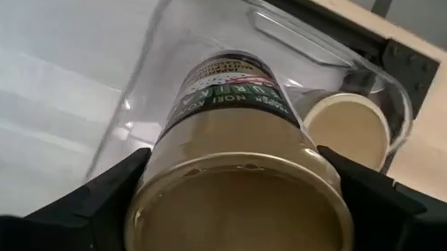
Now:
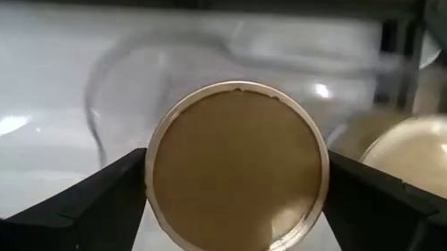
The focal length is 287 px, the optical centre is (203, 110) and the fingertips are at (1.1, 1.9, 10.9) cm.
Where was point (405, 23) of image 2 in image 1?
[370, 55]
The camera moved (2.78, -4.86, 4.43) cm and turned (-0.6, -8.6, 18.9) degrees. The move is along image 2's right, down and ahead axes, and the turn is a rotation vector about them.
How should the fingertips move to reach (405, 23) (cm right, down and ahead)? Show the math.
Match in image 1: (370, 55)
Lens distortion: small
With the camera's turn undone = (370, 55) rotated by (0.6, 8.6, -18.9) degrees = (402, -18)
Shift in y = -18 − 23 = -41 px
Pixels from centre = -18 − 110 = -128 px
Depth = (focal length × move down − pixels from centre × move ahead) ÷ shift = (287 × (-4.86) − (-128) × 4.43) ÷ (-41) = (-1394.82 − (-567.04)) ÷ (-41) = -827.78 ÷ (-41) = 20.2 cm
Right of the camera ≈ 14.4 cm
Down from the camera ≈ -6.2 cm
Offset = (right, down, depth) − fingertips = (14.4, -6.2, 20.2) − (1.1, 1.9, 10.9) = (13.3, -8.1, 9.3) cm
Between the fingers? no
